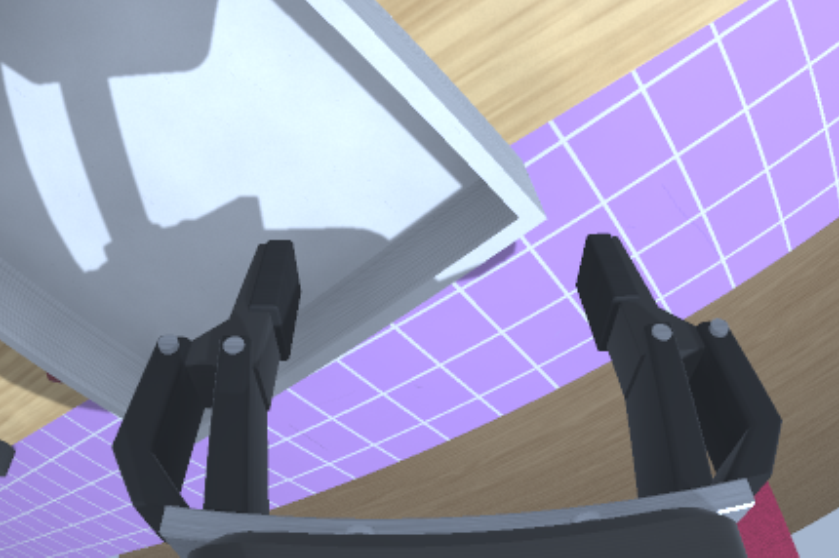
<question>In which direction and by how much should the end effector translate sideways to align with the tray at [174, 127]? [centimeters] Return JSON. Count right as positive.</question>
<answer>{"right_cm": -8.0}</answer>
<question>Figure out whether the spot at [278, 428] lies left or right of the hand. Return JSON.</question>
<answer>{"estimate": "left"}</answer>
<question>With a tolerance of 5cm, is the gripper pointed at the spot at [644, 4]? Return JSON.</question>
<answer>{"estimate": false}</answer>
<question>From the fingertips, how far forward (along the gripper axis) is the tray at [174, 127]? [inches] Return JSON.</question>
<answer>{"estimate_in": 1.4}</answer>
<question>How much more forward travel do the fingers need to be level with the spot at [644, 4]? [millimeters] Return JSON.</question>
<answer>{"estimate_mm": 43}</answer>
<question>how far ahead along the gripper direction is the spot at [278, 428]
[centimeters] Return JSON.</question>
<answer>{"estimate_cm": 4.1}</answer>
